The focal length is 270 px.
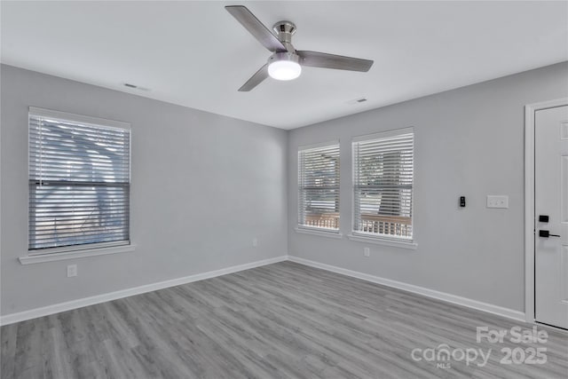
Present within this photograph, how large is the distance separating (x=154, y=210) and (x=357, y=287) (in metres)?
3.03

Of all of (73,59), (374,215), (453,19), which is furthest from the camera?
(374,215)

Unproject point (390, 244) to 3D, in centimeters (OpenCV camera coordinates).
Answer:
(152, 79, 391)

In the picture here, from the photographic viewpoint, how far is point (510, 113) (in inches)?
115

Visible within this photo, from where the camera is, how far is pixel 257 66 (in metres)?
2.75

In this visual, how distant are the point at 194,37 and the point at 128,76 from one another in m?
1.26

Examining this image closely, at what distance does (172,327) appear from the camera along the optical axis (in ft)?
8.82

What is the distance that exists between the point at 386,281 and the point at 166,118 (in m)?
3.94

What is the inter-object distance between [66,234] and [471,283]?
4.70 metres

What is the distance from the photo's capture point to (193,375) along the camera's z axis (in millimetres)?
2010

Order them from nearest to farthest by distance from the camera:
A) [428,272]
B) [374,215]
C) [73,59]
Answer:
1. [73,59]
2. [428,272]
3. [374,215]

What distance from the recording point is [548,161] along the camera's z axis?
272cm

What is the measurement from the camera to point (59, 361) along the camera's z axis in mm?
2172

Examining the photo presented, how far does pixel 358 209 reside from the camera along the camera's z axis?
4.39m

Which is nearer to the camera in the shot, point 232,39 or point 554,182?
point 232,39

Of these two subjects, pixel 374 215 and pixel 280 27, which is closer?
pixel 280 27

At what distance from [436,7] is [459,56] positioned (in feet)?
2.87

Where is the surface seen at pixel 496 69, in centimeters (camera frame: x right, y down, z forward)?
(219, -124, 281)

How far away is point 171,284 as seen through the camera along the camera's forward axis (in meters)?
3.89

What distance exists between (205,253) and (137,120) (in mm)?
2166

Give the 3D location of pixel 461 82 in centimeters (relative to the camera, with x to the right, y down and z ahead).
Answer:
(205, -123, 315)

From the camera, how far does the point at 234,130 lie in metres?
4.67
